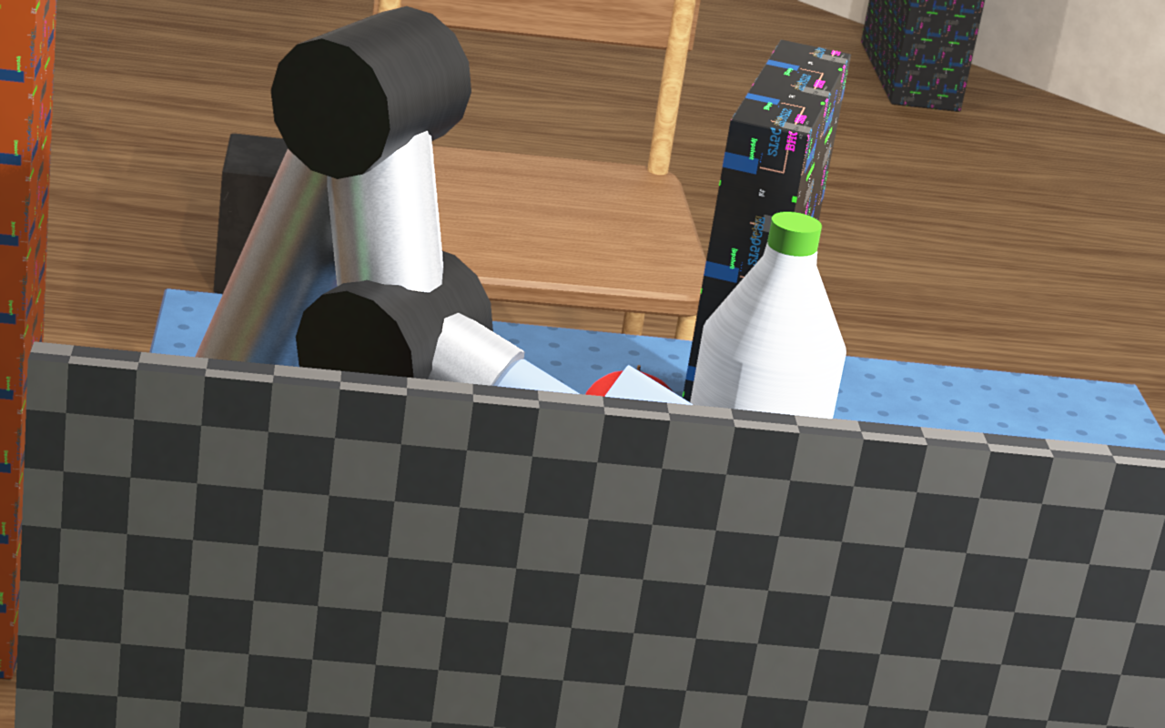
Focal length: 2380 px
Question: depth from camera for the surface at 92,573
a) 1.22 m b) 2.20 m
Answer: a) 1.22 m

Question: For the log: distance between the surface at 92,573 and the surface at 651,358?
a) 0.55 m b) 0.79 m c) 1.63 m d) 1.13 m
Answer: b) 0.79 m

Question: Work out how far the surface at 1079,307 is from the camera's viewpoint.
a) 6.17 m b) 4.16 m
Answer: b) 4.16 m

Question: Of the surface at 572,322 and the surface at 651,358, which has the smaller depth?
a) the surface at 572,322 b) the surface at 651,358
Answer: b) the surface at 651,358

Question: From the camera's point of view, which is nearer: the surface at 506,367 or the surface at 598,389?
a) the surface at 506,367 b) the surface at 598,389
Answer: a) the surface at 506,367

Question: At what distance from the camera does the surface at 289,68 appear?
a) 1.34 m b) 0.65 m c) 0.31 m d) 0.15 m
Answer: a) 1.34 m

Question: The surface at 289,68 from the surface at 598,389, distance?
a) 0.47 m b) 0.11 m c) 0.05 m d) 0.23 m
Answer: a) 0.47 m

